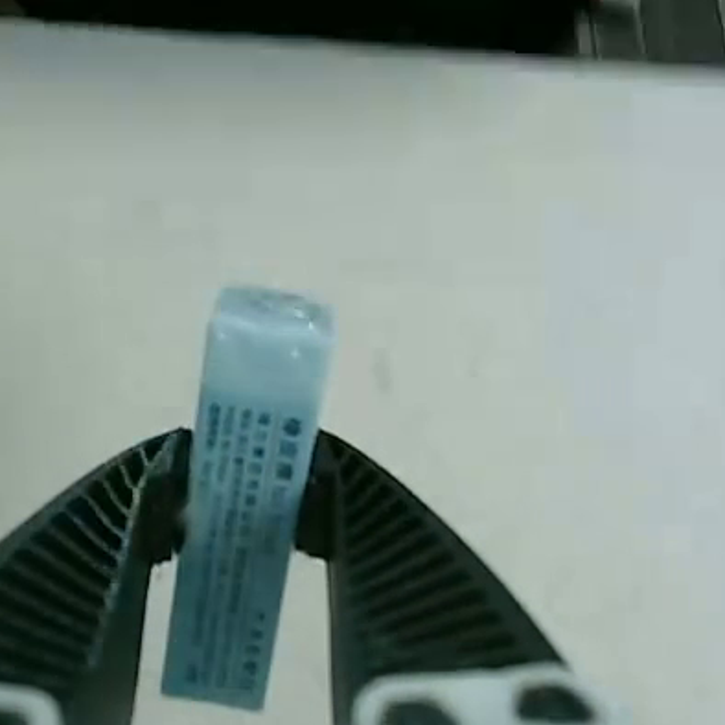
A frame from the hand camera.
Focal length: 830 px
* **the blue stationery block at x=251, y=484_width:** 1.7 centimeters
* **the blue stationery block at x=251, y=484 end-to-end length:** 7.0 centimeters
